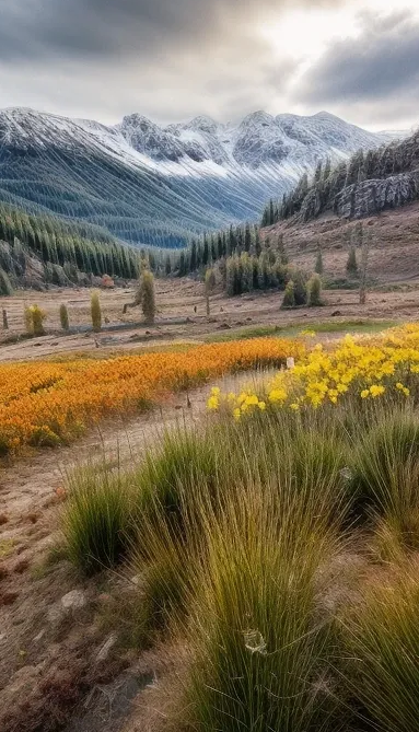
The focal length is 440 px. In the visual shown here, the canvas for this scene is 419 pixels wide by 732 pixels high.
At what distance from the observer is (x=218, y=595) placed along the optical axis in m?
1.76

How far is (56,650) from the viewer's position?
9.51 feet

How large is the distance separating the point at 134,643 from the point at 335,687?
136 cm

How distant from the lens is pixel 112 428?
9523 millimetres

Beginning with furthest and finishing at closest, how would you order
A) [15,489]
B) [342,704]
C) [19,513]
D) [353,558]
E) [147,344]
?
[147,344]
[15,489]
[19,513]
[353,558]
[342,704]

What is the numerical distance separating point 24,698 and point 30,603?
100 centimetres

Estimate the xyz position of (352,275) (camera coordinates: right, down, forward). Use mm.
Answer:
(21884, -13868, 67422)

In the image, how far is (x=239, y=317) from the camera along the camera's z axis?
45.4 meters

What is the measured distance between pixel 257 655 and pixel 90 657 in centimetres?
164

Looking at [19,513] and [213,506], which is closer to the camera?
[213,506]

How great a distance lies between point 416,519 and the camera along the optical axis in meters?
2.81

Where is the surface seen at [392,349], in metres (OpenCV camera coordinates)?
(2.95, -0.26, 7.13)

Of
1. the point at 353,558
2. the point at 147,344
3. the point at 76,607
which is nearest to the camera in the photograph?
the point at 353,558

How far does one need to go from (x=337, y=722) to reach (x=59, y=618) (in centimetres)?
221

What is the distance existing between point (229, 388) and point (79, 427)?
3.28 meters

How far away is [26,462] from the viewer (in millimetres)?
7948

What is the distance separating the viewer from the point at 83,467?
4.11m

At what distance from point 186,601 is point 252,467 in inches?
50.8

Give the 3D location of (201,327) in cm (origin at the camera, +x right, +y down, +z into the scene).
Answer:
(-69, -347, 3999)

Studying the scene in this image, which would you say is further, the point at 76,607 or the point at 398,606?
the point at 76,607

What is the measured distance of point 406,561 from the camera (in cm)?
216

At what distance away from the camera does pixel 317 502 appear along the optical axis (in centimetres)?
301

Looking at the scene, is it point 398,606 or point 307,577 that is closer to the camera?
point 398,606
